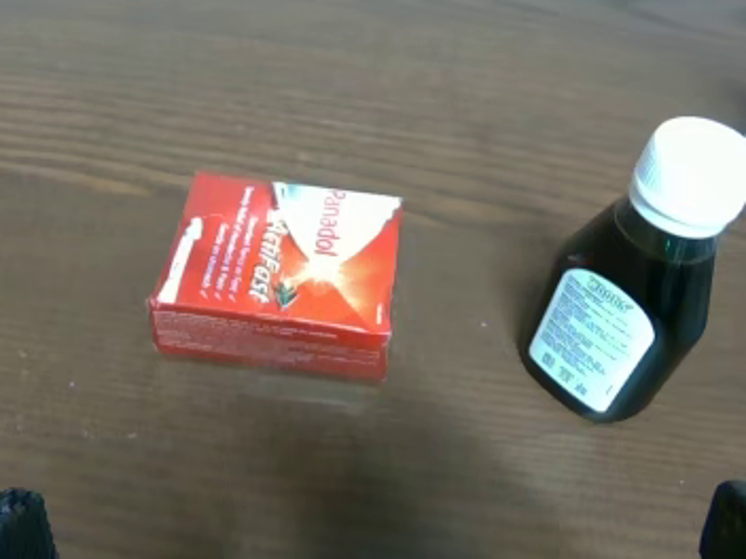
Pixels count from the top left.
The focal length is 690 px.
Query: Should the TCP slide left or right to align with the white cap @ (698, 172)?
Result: Right
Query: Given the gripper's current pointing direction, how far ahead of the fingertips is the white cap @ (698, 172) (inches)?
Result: 4.2 in
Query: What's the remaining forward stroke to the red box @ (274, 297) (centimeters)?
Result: 14.4 cm
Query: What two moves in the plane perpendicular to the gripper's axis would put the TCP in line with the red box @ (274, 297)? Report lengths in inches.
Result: Left by 1.2 in / down by 1.6 in
